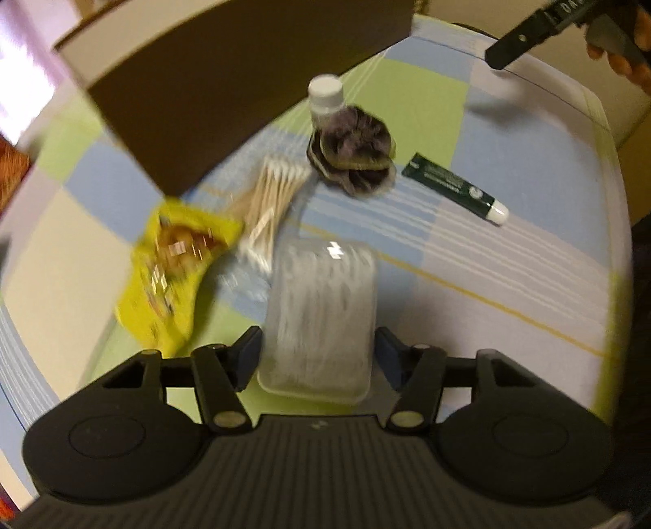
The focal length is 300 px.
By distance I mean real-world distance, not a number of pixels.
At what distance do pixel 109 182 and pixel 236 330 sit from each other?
0.194m

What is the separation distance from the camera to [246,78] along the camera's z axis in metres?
0.184

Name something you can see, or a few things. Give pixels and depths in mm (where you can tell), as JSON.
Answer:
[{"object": "clear plastic pack", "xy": [320, 313]}, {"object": "checked desk", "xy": [509, 293], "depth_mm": 176}]

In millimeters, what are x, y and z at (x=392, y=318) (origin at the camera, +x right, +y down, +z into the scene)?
(44, 35, 176)

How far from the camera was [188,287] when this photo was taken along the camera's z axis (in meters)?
0.168

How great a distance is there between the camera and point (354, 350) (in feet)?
0.435

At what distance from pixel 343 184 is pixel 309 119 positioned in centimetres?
8.9

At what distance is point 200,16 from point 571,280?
307 millimetres

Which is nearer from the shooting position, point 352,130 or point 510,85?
point 352,130

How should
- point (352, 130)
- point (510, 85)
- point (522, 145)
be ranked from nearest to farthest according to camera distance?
1. point (352, 130)
2. point (522, 145)
3. point (510, 85)

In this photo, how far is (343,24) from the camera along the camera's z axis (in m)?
0.205

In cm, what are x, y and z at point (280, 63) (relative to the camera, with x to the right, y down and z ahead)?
(-2.9, -14.9, 19.6)

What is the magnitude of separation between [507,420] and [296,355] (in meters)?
0.096

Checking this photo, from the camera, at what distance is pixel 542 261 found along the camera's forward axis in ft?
0.594

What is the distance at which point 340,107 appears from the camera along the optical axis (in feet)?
0.665

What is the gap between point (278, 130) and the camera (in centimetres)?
23.9

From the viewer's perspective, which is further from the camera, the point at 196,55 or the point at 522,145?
the point at 522,145

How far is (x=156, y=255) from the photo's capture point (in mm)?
178
